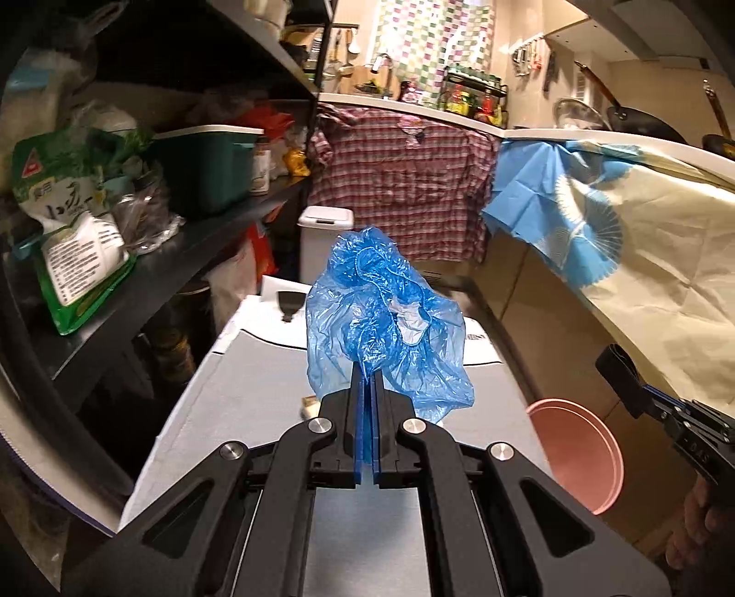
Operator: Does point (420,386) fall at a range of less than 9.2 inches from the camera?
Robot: Yes.
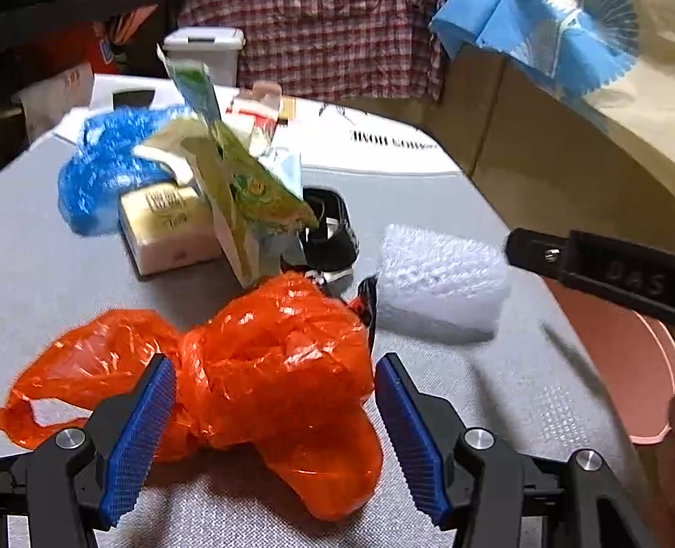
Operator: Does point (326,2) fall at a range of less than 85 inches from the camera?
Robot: Yes.
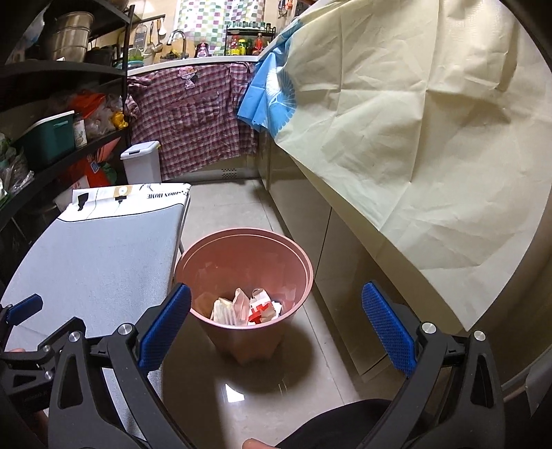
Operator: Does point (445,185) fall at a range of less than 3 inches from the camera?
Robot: No.
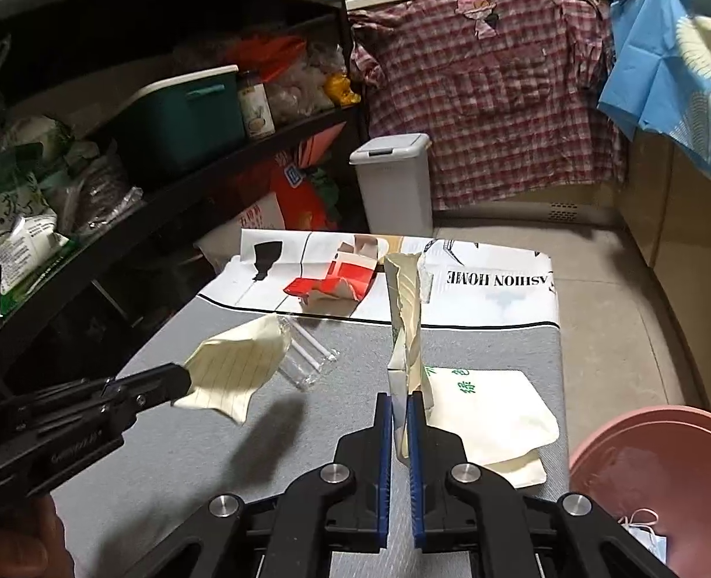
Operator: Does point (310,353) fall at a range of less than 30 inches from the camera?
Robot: Yes.
